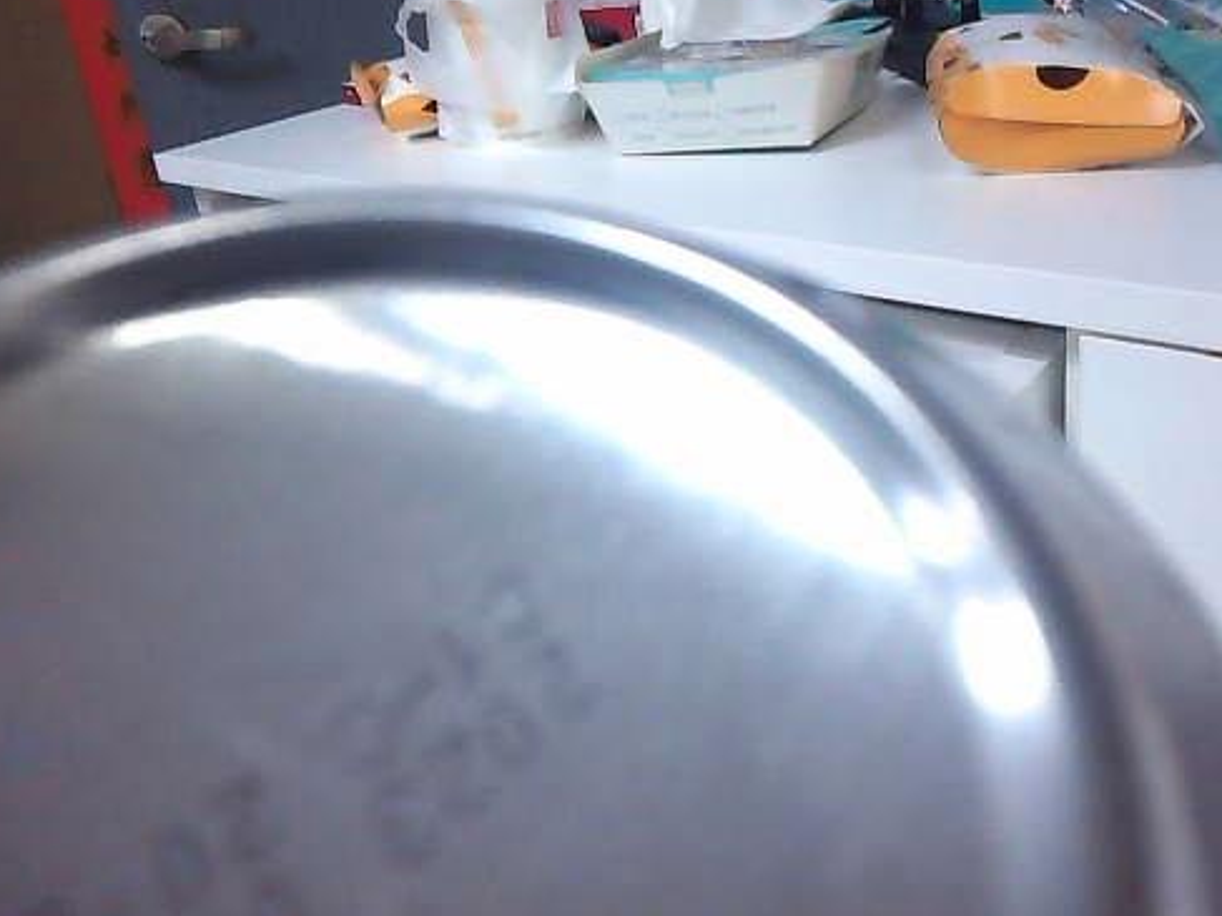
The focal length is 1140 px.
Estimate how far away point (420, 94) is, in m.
0.65
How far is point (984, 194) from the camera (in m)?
0.45
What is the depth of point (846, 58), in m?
0.54
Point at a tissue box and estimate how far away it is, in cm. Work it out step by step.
Position in the image: (731, 94)
Endpoints: (584, 100), (875, 80)
Apparent size = √((875 − 584)² + (100 − 80)²) = 292 px
True size ≈ 14.7 cm
Distance from the camera = focal length × true size / apparent size = 1140 × 14.7 / 292 = 57.4 cm
